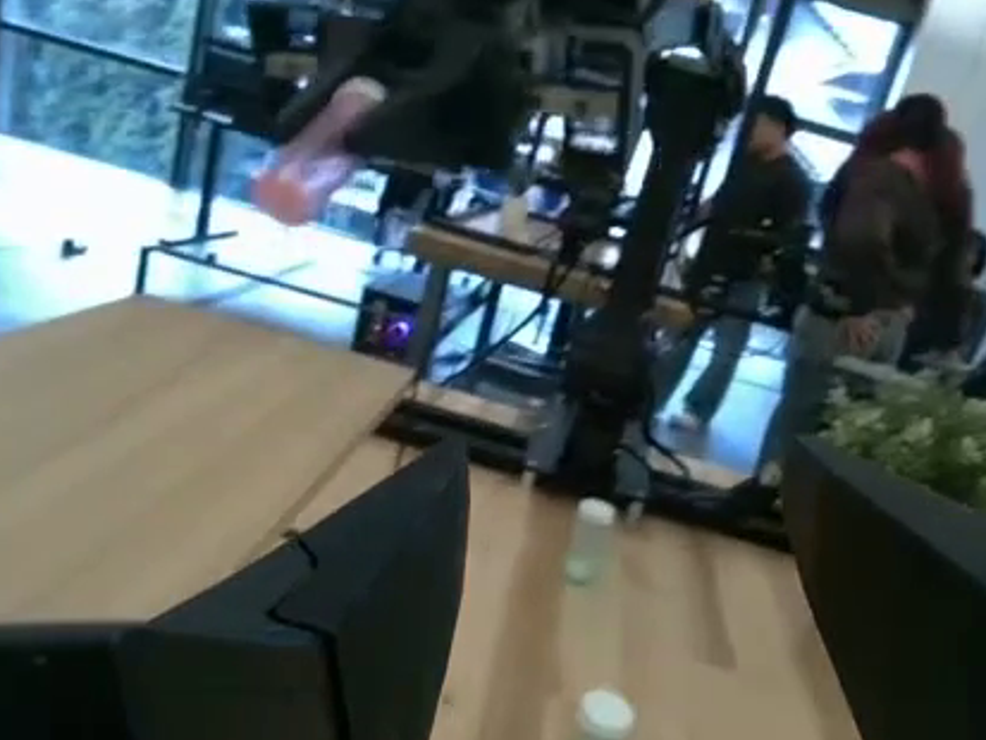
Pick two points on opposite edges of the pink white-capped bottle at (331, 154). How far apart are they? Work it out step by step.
Real size ≈ 2.1 cm
Edges: (303, 132), (352, 170)
Apparent size = √((352 - 303)² + (170 - 132)²) = 62 px
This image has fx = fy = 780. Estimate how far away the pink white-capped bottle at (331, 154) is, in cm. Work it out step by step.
Depth = focal length × real size / apparent size = 780 × 2.1 / 62 = 26.4 cm
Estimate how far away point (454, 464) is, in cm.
9.7
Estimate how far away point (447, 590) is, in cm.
9.2
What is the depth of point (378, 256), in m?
4.24
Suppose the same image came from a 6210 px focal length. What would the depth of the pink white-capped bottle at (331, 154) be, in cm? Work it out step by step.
Depth = focal length × real size / apparent size = 6210 × 2.1 / 62 = 210.3 cm
